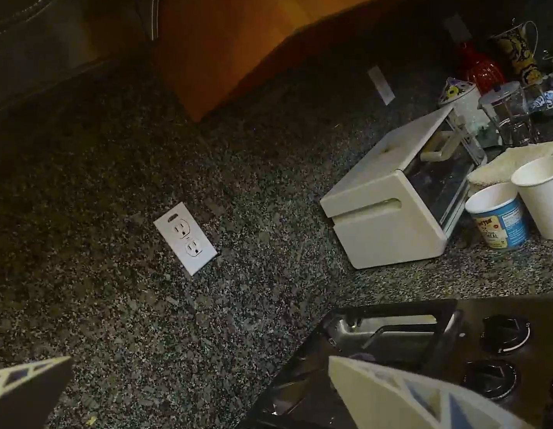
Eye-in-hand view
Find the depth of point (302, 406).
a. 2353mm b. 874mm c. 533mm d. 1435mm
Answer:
c
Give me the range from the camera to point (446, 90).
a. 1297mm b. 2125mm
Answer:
a
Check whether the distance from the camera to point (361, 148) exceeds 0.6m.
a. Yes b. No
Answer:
a
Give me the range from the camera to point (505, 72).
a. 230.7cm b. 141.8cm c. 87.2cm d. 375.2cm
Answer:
b
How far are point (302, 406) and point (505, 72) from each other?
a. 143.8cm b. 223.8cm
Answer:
a
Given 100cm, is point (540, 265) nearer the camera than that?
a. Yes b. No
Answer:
a
